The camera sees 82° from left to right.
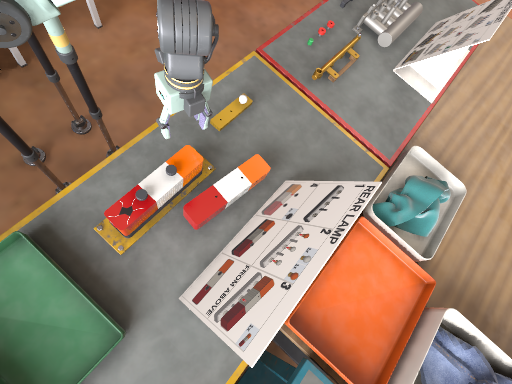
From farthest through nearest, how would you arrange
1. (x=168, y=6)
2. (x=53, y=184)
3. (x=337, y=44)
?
1. (x=53, y=184)
2. (x=337, y=44)
3. (x=168, y=6)

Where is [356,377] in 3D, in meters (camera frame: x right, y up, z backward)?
(0.249, -0.460, -0.731)

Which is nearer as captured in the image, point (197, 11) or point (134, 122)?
point (197, 11)

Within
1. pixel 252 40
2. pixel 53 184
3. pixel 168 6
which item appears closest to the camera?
pixel 168 6

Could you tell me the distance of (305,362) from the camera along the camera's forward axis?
701 mm

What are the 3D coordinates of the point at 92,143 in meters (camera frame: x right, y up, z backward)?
(-0.885, 0.262, -1.594)

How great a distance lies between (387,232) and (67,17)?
2187mm

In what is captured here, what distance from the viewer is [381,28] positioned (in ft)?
3.721

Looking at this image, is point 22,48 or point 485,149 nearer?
point 485,149

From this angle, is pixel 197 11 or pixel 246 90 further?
pixel 246 90

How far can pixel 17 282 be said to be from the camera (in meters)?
0.620

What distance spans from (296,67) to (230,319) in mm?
838

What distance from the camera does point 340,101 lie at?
101.0 centimetres

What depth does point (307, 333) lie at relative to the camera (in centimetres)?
74.0

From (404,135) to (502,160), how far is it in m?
0.444

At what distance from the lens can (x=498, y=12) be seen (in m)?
0.995

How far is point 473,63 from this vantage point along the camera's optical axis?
50.96 inches

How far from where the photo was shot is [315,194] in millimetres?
703

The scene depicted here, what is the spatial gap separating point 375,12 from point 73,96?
1.585 m

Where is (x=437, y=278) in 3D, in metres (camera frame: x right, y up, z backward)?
(0.545, -0.260, -0.884)

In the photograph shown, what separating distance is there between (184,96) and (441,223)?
88.3 cm

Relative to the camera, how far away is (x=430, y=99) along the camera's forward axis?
1115mm

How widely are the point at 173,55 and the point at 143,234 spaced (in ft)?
1.446
